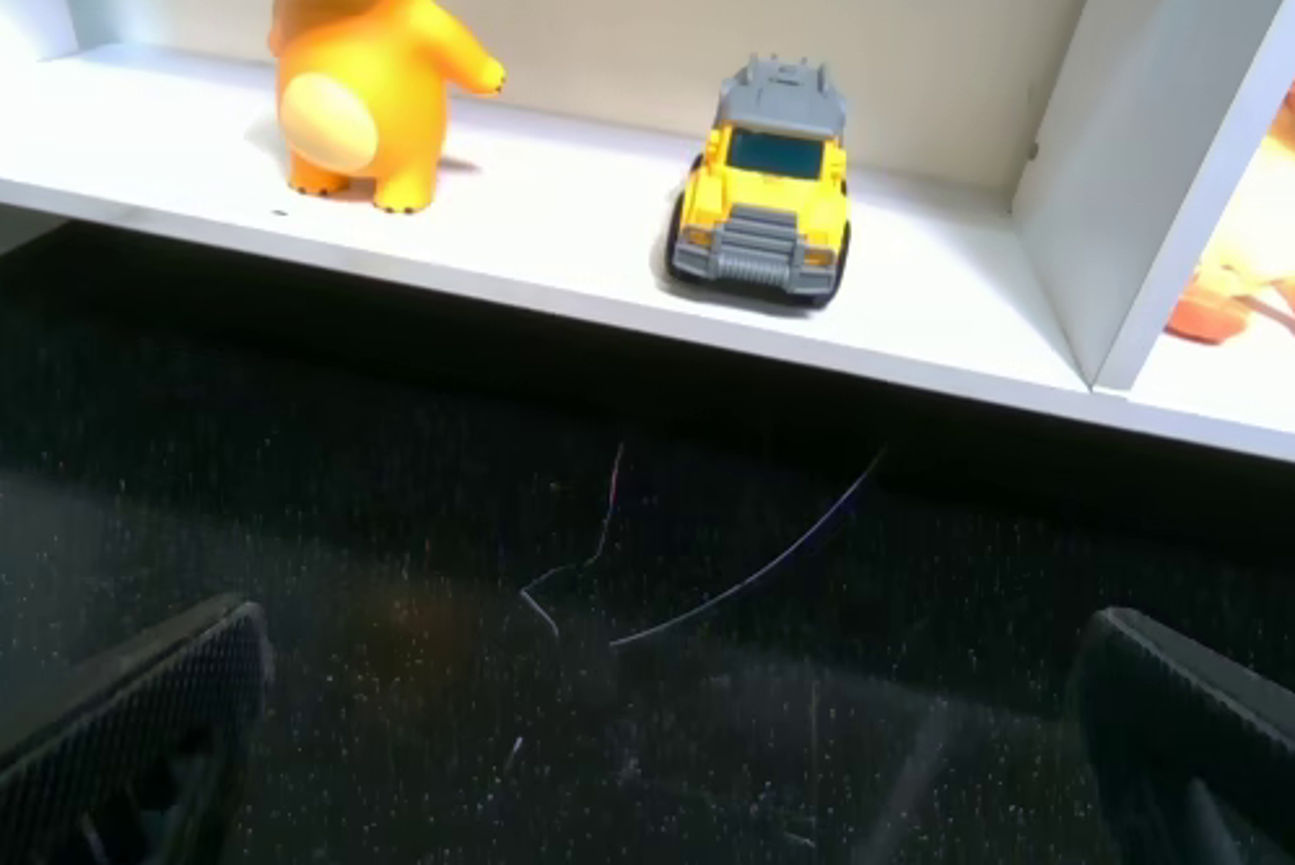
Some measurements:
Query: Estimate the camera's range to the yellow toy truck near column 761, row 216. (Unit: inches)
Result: 11.1 inches.
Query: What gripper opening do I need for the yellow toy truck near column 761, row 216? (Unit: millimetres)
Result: 53 millimetres or so.
